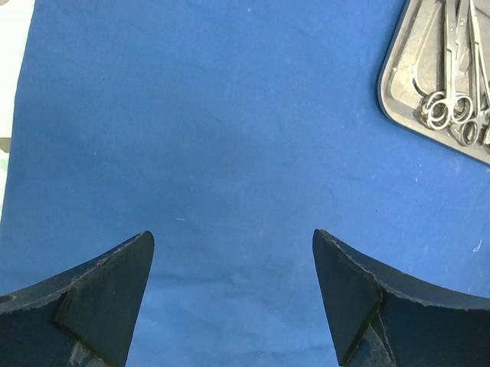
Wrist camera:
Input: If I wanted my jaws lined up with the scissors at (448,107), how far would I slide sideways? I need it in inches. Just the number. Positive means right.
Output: 8.0
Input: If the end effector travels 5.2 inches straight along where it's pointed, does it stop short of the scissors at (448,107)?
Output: yep
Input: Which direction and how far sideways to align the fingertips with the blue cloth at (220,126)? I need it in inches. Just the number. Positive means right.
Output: -0.6
